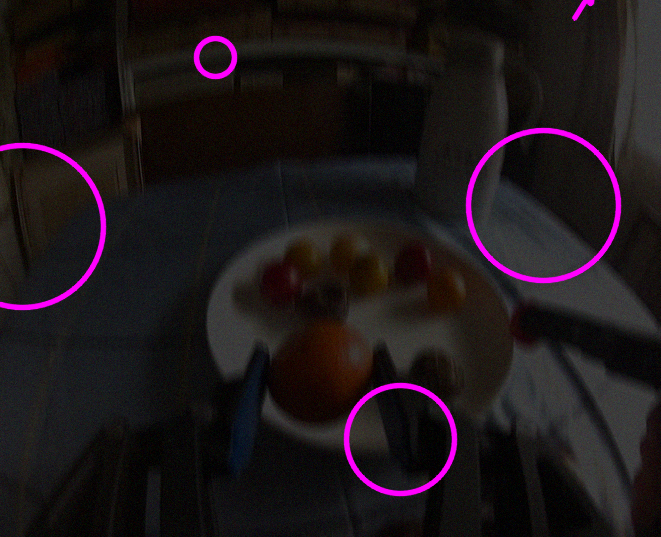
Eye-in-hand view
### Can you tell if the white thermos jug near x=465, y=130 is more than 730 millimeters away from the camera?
no

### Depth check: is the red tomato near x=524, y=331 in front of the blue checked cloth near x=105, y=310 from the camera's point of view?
yes

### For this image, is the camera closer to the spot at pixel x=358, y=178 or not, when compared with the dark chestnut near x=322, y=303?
no

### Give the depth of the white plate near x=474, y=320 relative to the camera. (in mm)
250 millimeters

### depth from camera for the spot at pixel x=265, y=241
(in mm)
300 millimeters

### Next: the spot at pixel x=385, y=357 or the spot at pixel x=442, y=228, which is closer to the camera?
the spot at pixel x=385, y=357

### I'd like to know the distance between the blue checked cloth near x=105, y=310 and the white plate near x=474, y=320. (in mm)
371 millimeters

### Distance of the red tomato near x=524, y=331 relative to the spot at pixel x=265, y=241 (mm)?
245 millimeters

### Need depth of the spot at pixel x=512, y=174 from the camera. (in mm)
1228 millimeters

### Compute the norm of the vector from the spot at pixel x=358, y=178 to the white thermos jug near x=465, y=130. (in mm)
229 millimeters

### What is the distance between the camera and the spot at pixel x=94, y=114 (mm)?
798 millimeters

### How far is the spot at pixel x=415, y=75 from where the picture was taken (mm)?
1047 millimeters

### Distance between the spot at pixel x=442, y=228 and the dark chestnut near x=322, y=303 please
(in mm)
256 millimeters

